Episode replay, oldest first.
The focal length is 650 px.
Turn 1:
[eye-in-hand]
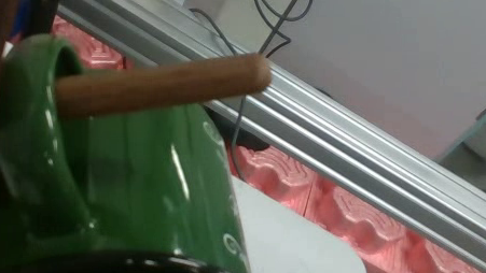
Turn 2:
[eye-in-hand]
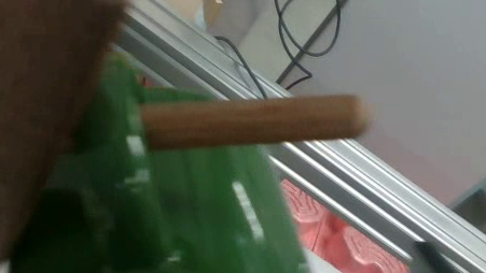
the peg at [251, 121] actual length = 4.4 cm
